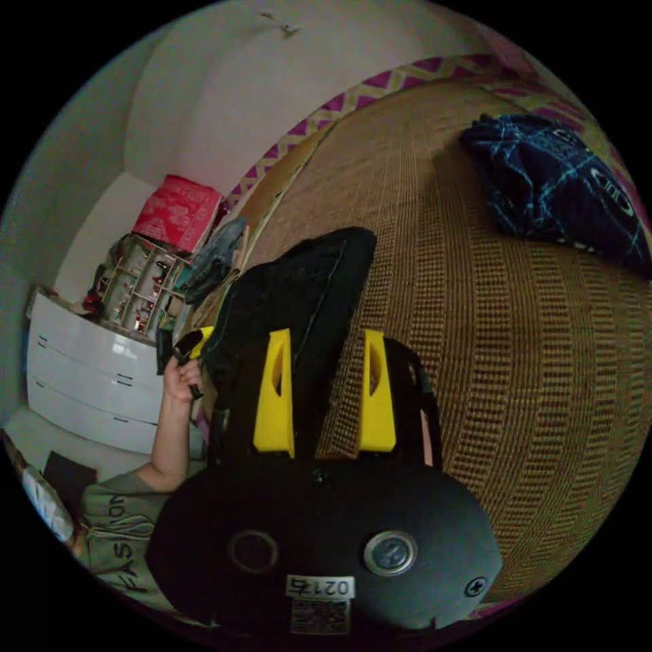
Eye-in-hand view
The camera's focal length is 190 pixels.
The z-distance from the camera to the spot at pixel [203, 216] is 2016 millimetres.
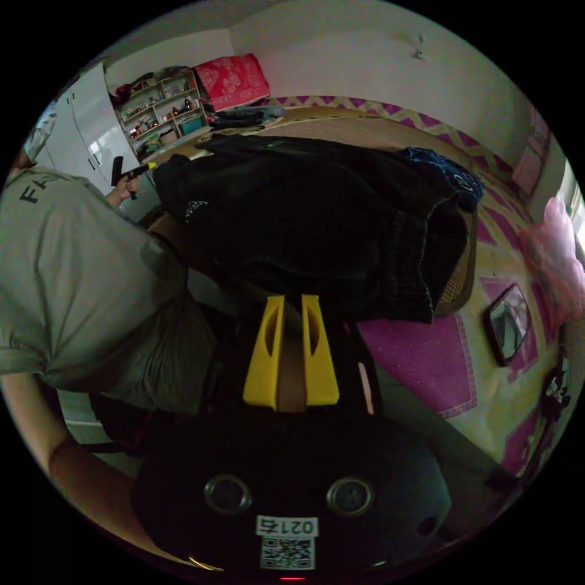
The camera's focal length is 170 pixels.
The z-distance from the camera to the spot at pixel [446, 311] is 185 millimetres.
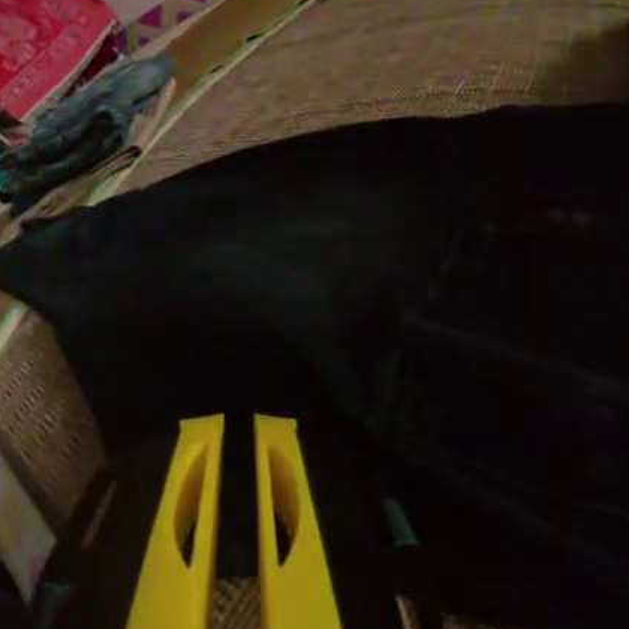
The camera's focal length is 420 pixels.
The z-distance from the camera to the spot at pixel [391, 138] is 360 millimetres.
